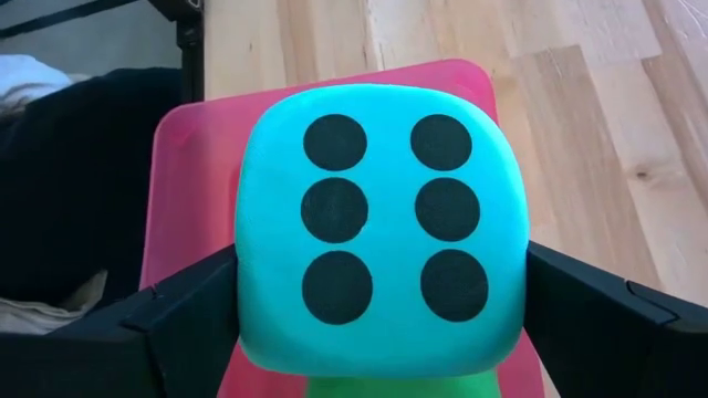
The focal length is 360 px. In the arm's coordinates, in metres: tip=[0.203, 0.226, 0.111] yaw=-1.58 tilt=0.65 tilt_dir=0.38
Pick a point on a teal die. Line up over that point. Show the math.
Teal die: at (382, 226)
Where the gripper would land: (387, 258)
Gap right in the image ≈ 0.004 m
Gap up in the image ≈ 0.006 m
Image right, in the arm's axes = (cos(yaw), sin(yaw)) = (cos(-1.58), sin(-1.58)) = (-0.009, -1.000)
Image up, in the arm's axes = (-sin(yaw), cos(yaw)) = (1.000, -0.009)
Move = gap right × image right + gap up × image up = 0.004 × (-0.009, -1.000) + 0.006 × (1.000, -0.009) = (0.006, -0.004) m
Target = tip + move = (0.203, 0.226) + (0.006, -0.004) = (0.209, 0.222) m
Distance to move = √(0.006² + (-0.004)²) = 0.007 m
Lined up to begin with (within 0.02 m)? 0.007 < 0.02, so yes
